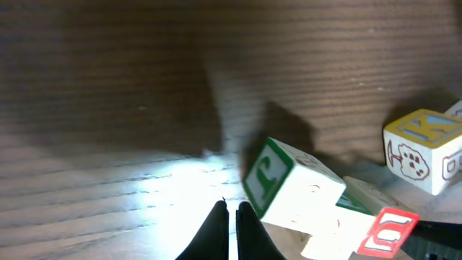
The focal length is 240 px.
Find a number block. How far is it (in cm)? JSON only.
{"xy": [422, 136], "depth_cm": 12.0}
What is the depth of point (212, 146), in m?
0.11
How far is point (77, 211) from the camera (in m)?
0.11
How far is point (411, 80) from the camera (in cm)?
13.2
